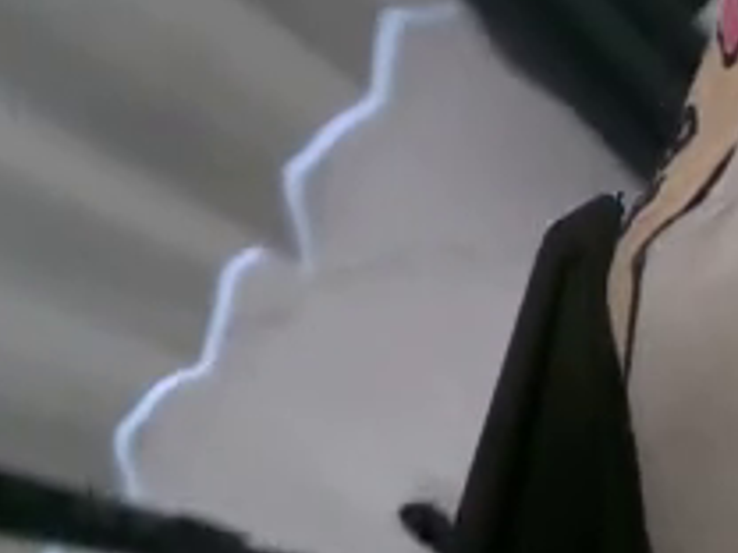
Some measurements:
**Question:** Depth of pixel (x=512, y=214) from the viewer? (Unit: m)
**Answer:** 1.36 m

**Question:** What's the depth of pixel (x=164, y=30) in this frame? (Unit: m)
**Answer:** 1.33 m

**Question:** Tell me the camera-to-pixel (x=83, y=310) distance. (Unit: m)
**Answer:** 1.44 m

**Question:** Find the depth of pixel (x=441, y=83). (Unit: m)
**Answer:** 1.48 m

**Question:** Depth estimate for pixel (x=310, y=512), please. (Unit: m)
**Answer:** 1.39 m

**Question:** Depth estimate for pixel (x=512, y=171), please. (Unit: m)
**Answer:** 1.38 m

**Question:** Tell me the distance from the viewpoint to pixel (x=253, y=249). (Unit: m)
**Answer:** 1.54 m

